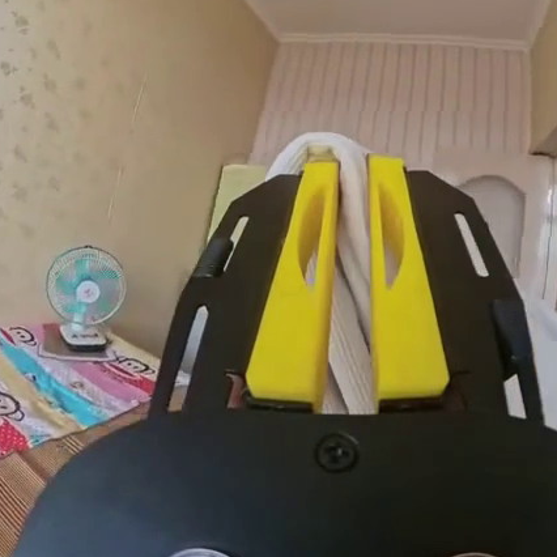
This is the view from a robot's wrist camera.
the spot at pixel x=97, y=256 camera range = 1.85 metres.
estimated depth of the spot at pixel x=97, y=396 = 1.47 metres.
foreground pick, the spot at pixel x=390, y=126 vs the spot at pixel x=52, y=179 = The spot at pixel x=52, y=179.
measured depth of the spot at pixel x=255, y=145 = 3.28 metres.
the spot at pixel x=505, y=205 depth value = 2.47 metres.
